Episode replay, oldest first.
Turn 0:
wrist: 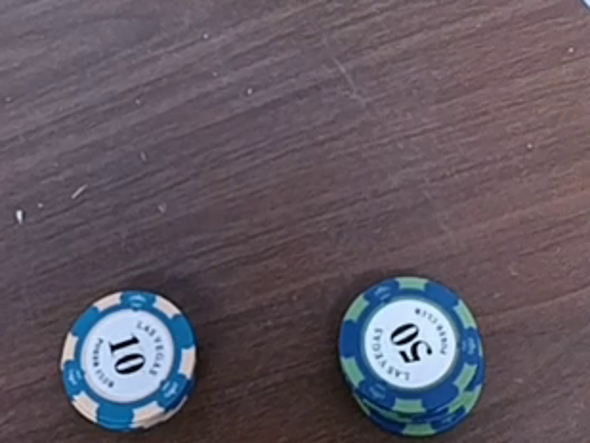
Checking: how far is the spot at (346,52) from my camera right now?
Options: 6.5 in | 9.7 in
9.7 in
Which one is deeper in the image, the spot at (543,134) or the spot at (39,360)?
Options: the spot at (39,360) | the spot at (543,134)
the spot at (543,134)
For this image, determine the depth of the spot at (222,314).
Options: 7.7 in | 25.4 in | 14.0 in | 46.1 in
7.7 in
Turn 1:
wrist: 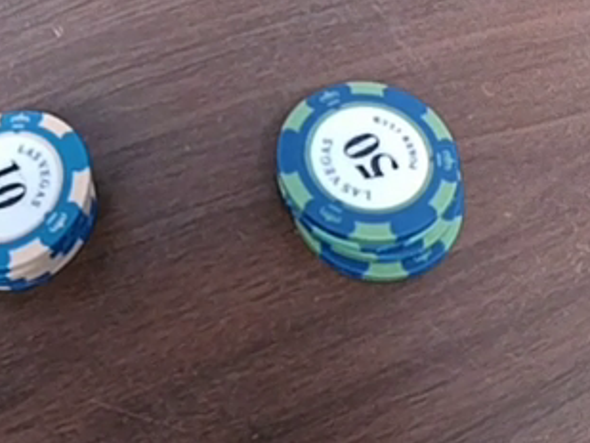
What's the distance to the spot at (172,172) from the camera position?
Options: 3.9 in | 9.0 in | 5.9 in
5.9 in
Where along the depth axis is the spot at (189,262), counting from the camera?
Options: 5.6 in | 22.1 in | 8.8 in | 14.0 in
5.6 in
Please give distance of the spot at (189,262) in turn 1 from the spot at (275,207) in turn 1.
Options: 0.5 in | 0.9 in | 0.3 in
0.9 in
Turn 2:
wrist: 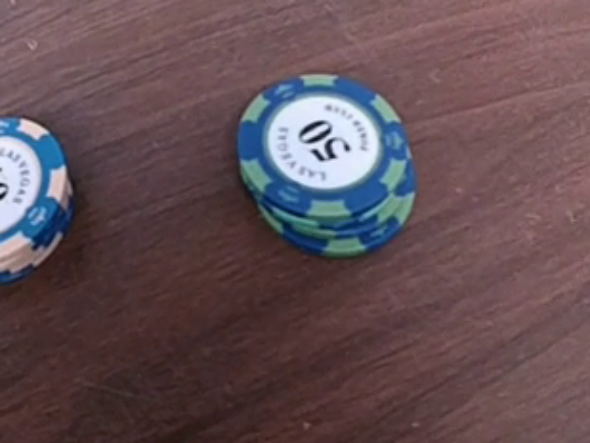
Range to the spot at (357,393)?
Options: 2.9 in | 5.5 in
5.5 in
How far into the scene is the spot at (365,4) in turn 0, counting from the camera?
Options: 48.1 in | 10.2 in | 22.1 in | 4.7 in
10.2 in
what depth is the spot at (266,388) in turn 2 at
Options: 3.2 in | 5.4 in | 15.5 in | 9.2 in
5.4 in
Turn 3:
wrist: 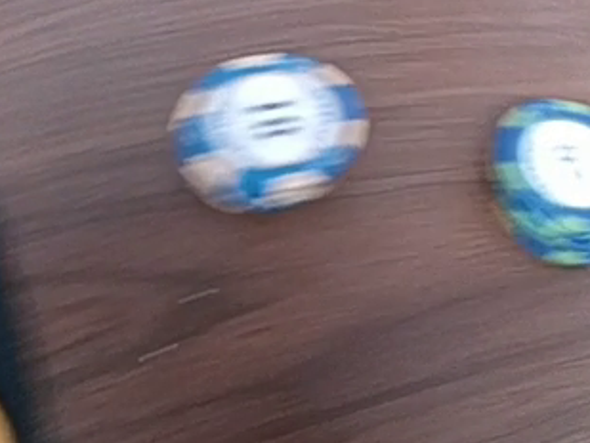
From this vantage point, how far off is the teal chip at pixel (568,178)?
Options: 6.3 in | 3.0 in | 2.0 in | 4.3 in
6.3 in
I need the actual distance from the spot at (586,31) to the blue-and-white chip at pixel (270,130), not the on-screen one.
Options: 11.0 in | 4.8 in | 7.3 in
4.8 in
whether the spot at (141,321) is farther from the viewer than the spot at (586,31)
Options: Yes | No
No
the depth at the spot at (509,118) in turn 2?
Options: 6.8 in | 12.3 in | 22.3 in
6.8 in
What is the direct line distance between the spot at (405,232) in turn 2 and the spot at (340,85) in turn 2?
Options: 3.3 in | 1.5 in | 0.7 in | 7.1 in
1.5 in
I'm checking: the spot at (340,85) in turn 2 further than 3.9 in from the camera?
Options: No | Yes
Yes
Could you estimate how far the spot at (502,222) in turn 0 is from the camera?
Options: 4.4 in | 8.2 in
8.2 in
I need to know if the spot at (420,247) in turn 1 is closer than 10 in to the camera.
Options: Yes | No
Yes
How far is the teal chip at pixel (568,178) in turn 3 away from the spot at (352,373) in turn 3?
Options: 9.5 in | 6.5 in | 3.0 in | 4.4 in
3.0 in
